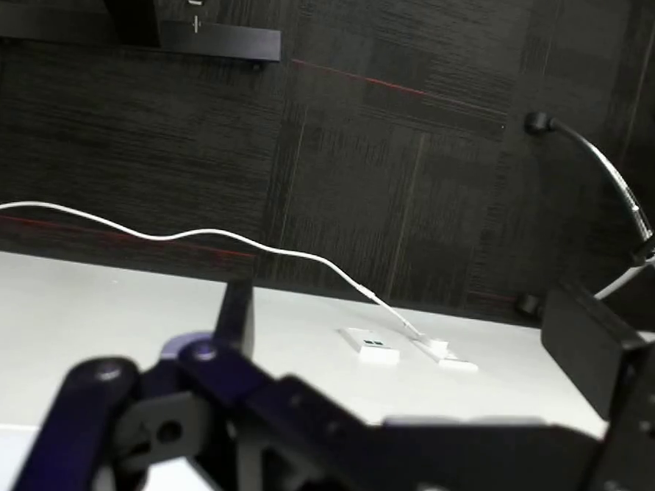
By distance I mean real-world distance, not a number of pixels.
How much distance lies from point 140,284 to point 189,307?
0.608ft

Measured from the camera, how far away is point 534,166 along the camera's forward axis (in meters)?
1.54

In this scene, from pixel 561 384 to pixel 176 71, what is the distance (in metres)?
1.05

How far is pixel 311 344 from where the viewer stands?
0.93 meters

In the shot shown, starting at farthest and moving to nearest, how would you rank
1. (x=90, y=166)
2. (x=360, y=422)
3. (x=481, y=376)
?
(x=90, y=166), (x=481, y=376), (x=360, y=422)

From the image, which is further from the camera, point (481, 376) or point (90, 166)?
point (90, 166)

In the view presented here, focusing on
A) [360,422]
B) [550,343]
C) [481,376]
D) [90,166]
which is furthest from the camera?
[90,166]

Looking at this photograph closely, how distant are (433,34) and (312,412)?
1460 mm

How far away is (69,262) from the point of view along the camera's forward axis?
123.2 cm

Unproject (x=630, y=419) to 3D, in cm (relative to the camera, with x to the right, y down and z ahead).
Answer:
(4.9, 2.8, 9.1)

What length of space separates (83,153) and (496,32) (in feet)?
3.60

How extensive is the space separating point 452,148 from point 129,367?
1.43m

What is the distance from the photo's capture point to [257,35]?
1.25 meters

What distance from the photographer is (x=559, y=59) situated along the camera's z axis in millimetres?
1516

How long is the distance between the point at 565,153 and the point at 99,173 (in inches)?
49.26

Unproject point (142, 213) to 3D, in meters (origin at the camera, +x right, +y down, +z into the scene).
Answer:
(-0.445, -0.077, 1.273)

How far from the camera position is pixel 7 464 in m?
0.44

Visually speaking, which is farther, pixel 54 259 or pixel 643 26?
pixel 643 26

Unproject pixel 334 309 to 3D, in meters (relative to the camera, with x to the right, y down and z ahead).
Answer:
(0.016, 0.149, 1.271)

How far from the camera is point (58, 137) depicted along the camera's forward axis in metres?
1.21

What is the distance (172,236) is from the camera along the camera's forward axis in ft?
4.26

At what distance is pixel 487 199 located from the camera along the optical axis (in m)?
1.51
